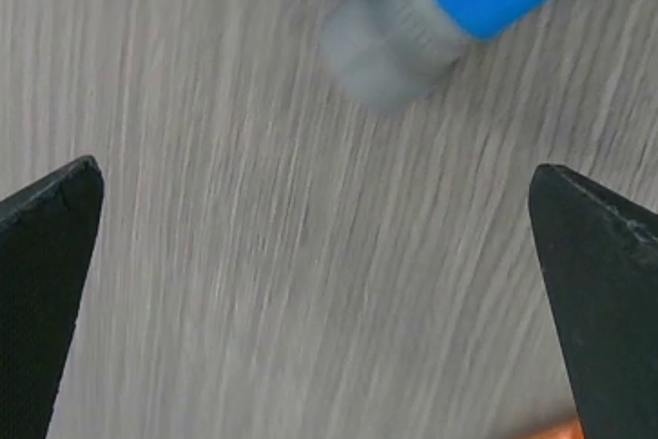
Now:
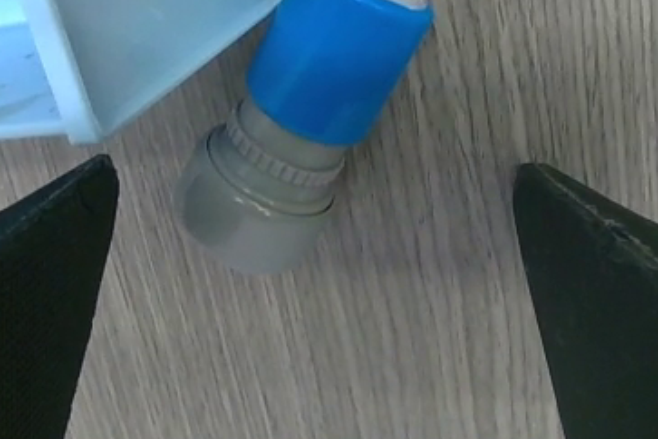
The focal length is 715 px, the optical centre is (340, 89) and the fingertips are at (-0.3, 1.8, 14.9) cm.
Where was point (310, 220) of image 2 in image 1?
[421, 80]
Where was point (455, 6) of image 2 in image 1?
out of view
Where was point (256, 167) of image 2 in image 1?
[402, 25]
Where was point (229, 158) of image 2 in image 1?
[383, 10]
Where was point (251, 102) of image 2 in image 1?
out of view
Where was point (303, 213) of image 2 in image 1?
[419, 71]
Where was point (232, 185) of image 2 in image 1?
[377, 32]
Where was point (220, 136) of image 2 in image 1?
out of view
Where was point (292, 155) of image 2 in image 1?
[436, 27]
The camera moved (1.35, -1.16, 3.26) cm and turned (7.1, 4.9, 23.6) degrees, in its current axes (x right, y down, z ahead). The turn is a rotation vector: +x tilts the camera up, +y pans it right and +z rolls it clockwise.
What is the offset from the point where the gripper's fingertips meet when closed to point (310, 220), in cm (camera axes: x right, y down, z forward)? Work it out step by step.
Same point in image 1: (421, 80)
Lens distortion: small
With the camera's turn undone = (421, 80) rotated by (-7.1, -4.9, -23.6) degrees = (369, 147)
Parallax in y = 147 - 220 = -73 px
Pixels from centre = 147 - 89 = 58 px
Depth = (focal length * move down - pixels from centre * move ahead) / parallax = (715 * (-1.16) - 58 * 3.26) / (-73) = (-829.4 - 189.08) / (-73) = -1018.48 / (-73) = 14.0 cm
Right of the camera = (x - centre x) * depth / focal length = (310 - 340) * 14.0 / 715 = -0.6 cm
Down from the camera = (y - centre y) * depth / focal length = (220 - 89) * 14.0 / 715 = 2.6 cm
From the fingertips = (right, down, depth) - fingertips = (-0.6, 2.6, 14.0) - (-0.3, 1.8, 14.9) = (-0.3, 0.8, -0.9) cm
Would closing now pinch that exact spot? yes
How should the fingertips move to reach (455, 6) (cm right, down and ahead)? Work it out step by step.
Same point in image 1: out of view, so can't triangulate
Estimated depth ≈ 14.6 cm
Right of the camera = (x - centre x) * depth / focal length = (455 - 340) * 14.6 / 715 = 2.3 cm
Down from the camera = (y - centre y) * depth / focal length = (6 - 89) * 14.6 / 715 = -1.7 cm
From the fingertips = (right, down, depth) - fingertips = (2.3, -1.7, 14.6) - (-0.3, 1.8, 14.9) = (2.6, -3.5, -0.3) cm
Would closing now pinch that exact spot? no
